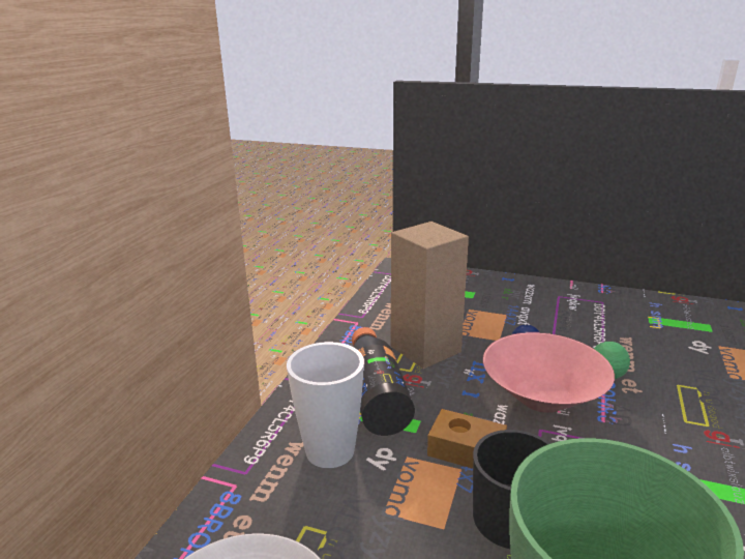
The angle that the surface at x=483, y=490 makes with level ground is 87°.
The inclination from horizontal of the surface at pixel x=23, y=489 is 90°.
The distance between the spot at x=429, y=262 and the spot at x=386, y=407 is 17 cm.
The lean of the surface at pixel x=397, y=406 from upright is 0°.
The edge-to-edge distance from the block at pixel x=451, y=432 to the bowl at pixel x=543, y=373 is 3 cm.
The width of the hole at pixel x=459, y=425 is 2 cm.
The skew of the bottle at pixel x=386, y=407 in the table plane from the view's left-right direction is 80°.
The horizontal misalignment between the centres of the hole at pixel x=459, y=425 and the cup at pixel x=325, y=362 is 13 cm.
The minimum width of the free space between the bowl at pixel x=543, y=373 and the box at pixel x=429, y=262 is 5 cm.
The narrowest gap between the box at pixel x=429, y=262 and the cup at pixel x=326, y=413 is 14 cm.
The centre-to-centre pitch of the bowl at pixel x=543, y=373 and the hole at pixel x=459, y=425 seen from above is 13 cm.
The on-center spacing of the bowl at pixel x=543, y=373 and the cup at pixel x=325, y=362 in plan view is 24 cm.
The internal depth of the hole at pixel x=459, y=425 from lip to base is 1 cm.
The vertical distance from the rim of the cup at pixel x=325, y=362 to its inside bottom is 10 cm.
